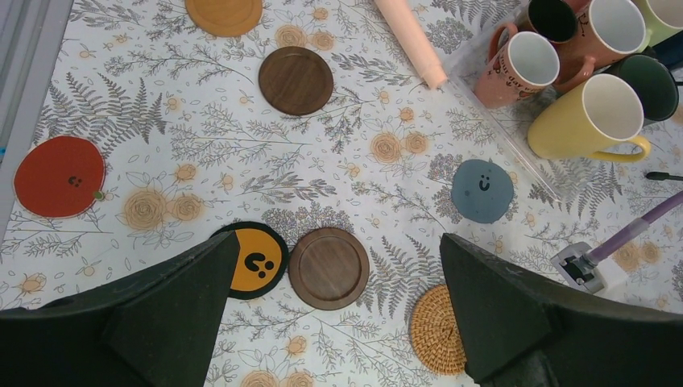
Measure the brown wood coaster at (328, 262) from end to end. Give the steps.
Real span ≈ 8.8 cm
Endpoints: (329, 228), (329, 310)
Span in the image = 310 − 228 = 82 px
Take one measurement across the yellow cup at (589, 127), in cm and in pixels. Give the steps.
Real span ≈ 9.3 cm
Endpoints: (588, 156), (592, 76)
Span in the image = √((592 − 588)² + (156 − 76)²) = 80 px
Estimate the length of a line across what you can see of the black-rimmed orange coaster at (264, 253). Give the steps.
Real span ≈ 8.0 cm
Endpoints: (244, 222), (265, 294)
Span in the image = √((265 − 244)² + (294 − 222)²) = 75 px
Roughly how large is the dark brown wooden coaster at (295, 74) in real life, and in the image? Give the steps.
Real span ≈ 8.9 cm
Endpoints: (269, 54), (321, 106)
Span in the image = √((321 − 269)² + (106 − 54)²) = 74 px
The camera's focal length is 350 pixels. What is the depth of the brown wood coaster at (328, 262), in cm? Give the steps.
Depth = focal length × real span / span in the image = 350 × 8.8 / 82 = 37.6 cm
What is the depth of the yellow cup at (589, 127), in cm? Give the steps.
Depth = focal length × real span / span in the image = 350 × 9.3 / 80 = 40.7 cm
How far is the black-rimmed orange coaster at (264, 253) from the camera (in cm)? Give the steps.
Depth = focal length × real span / span in the image = 350 × 8.0 / 75 = 37.3 cm
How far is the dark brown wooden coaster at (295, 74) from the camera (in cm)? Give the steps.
Depth = focal length × real span / span in the image = 350 × 8.9 / 74 = 42.1 cm
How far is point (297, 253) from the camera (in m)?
0.377
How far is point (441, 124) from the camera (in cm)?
45.3
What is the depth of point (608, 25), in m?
0.427
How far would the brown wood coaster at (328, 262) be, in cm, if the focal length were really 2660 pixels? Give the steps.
Depth = focal length × real span / span in the image = 2660 × 8.8 / 82 = 285.5 cm
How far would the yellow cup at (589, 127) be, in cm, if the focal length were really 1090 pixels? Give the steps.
Depth = focal length × real span / span in the image = 1090 × 9.3 / 80 = 126.7 cm
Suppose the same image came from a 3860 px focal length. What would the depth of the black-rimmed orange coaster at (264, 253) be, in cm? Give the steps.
Depth = focal length × real span / span in the image = 3860 × 8.0 / 75 = 411.7 cm
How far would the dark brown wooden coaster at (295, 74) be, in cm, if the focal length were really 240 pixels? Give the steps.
Depth = focal length × real span / span in the image = 240 × 8.9 / 74 = 28.9 cm
